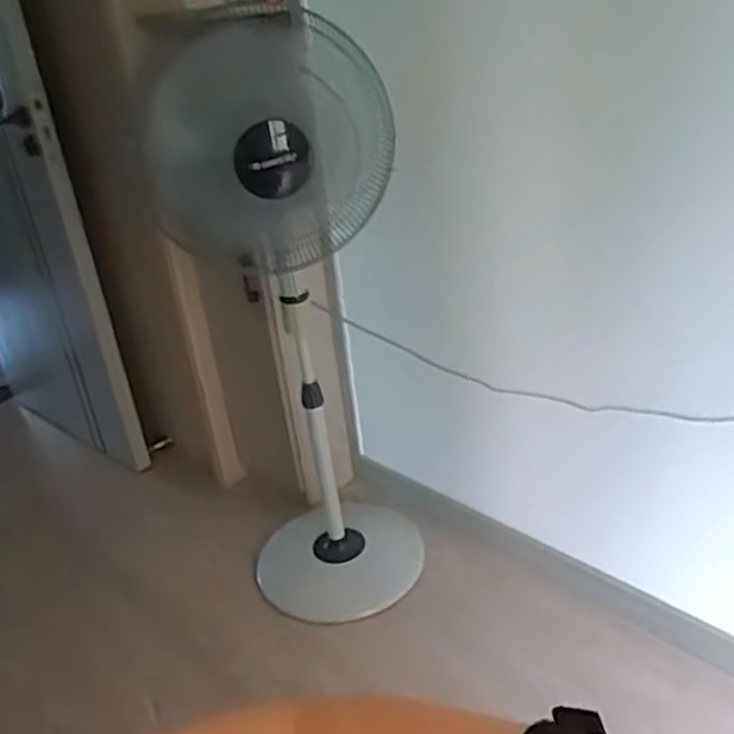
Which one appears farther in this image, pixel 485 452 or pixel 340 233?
pixel 485 452

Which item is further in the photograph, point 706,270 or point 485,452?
point 485,452

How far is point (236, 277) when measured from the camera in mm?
1671

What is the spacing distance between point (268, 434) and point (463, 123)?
41.77 inches

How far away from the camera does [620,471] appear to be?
158.7cm

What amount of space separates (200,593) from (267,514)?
31.9cm

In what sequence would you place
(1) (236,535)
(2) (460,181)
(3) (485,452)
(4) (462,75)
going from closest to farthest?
(4) (462,75) < (2) (460,181) < (3) (485,452) < (1) (236,535)

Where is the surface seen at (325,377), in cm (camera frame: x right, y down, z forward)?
(-9.1, 2.3, 166.6)

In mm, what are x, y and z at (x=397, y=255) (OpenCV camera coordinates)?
(57, -206, 1397)

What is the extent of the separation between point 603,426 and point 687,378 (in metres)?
0.193

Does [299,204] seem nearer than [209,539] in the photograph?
Yes

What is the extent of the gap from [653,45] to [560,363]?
2.429 ft

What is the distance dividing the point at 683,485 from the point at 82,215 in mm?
1650

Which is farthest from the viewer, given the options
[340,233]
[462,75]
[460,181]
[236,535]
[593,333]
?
[236,535]

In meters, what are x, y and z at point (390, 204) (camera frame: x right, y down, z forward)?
(0.041, -0.277, 1.291)

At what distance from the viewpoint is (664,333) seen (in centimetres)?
142.7

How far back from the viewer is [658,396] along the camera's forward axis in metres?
1.520

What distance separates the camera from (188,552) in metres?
2.083

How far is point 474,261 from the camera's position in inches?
55.46

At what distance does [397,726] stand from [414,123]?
3.040 feet

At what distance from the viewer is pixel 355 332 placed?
1556 millimetres

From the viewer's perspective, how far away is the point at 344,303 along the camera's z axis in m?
1.492

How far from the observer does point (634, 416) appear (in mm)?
1531
